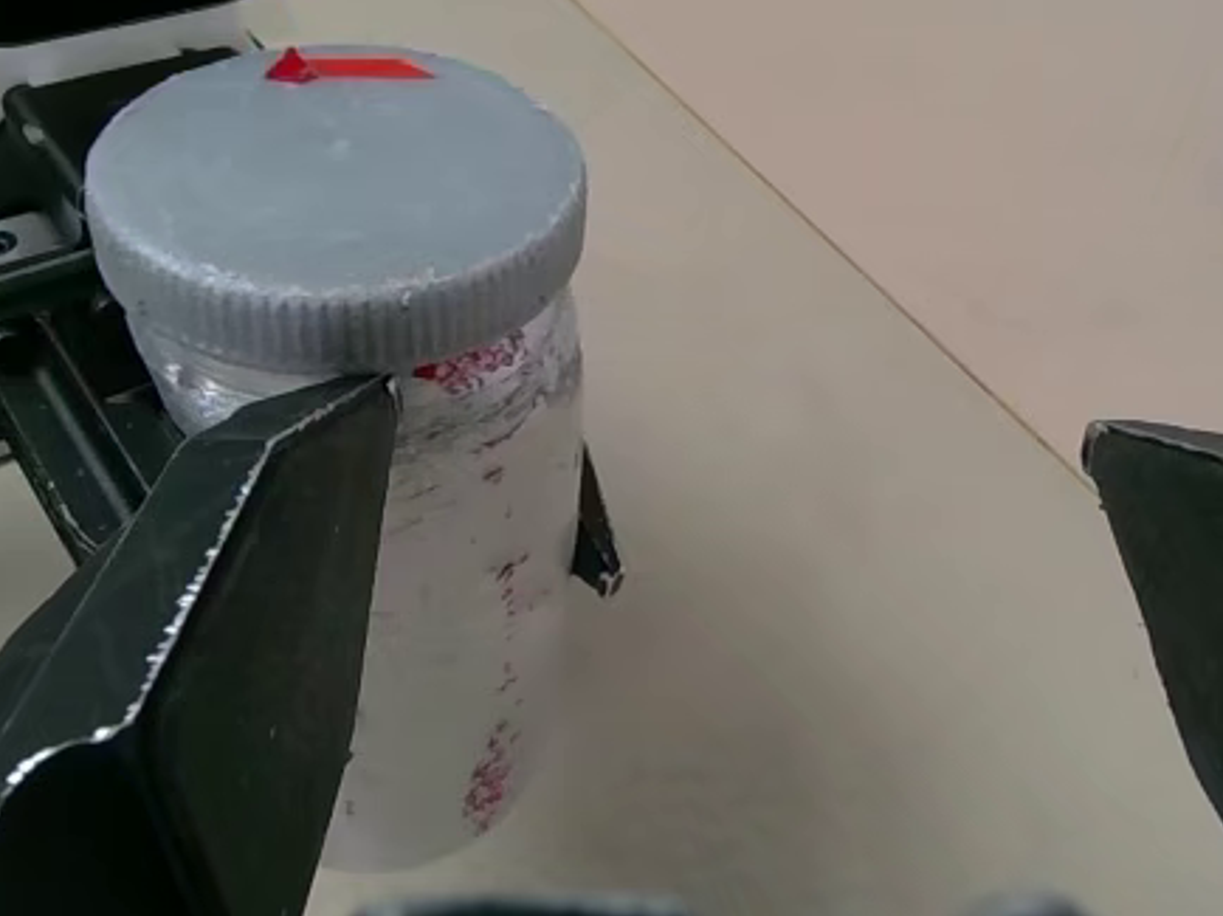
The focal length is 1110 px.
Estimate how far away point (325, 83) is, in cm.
14.1
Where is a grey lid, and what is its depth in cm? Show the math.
Pixel: (333, 226)
Edges: (88, 208), (584, 208)
Size in pixels = 584 − 88 = 496 px
Actual size ≈ 5.2 cm
Depth = focal length × actual size ÷ size in pixels = 1110 × 5.2 ÷ 496 = 11.6 cm
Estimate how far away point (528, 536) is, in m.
0.140
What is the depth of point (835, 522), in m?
0.331
